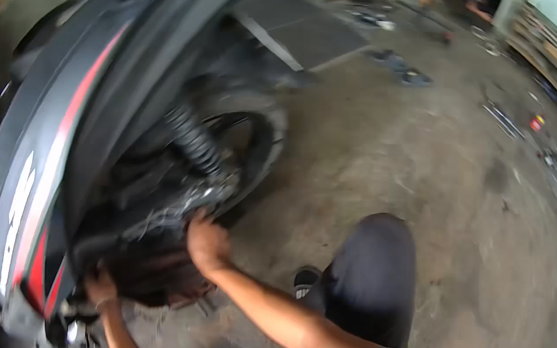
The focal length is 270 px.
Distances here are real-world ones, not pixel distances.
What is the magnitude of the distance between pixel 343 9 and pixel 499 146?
1375 millimetres

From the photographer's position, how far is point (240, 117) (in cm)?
65.7

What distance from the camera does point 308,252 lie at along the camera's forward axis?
0.840 m

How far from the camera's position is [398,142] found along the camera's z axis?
1.067 meters

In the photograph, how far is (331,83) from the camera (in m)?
1.121

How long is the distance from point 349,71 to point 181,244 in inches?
41.82

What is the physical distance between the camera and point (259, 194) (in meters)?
0.925

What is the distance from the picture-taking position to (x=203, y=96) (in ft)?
1.397

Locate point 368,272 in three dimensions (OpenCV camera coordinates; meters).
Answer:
(0.134, 0.146, 0.370)

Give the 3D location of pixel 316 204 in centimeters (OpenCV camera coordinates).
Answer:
(12.9, 10.5, 90.8)

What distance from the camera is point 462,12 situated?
2.282 m

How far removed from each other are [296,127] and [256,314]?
0.764 metres

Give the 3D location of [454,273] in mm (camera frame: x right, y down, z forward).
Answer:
(617, 341, 754)

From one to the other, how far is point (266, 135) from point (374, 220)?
397mm

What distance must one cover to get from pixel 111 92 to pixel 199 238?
0.364m

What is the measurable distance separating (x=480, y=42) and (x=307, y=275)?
9.250 feet

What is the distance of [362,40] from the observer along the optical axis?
4.797 feet

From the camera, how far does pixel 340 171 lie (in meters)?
0.970
